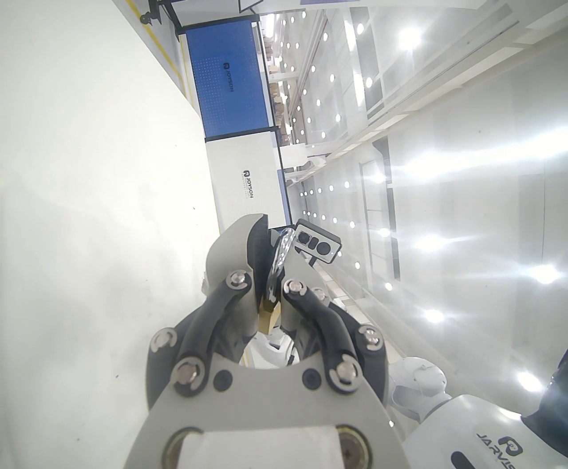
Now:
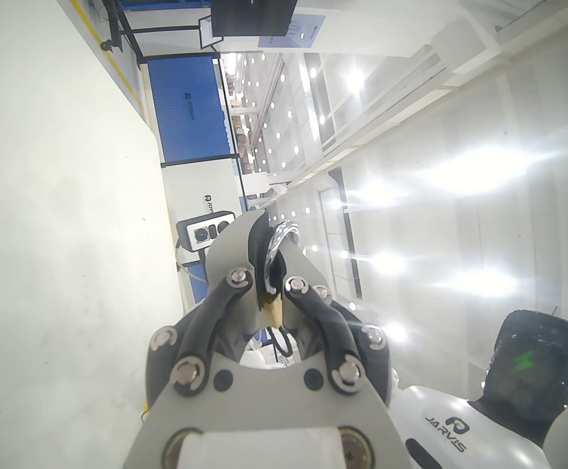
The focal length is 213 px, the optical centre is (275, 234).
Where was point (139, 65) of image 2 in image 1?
[178, 36]
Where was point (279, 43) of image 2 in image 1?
out of view
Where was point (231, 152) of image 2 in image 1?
[270, 124]
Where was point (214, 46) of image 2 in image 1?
[254, 8]
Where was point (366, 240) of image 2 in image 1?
[410, 217]
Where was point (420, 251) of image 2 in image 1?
[473, 234]
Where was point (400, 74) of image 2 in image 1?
[463, 28]
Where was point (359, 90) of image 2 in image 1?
[413, 47]
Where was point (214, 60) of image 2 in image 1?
[253, 23]
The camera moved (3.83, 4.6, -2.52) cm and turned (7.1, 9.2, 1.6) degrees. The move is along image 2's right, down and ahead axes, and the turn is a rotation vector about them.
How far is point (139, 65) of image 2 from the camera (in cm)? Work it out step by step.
Match in image 1: (178, 36)
Lens distortion: too large to triangulate
Estimated depth ≈ 293.8 cm
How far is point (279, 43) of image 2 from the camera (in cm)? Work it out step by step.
Match in image 1: out of view, so can't triangulate
Estimated depth ≈ 305.0 cm
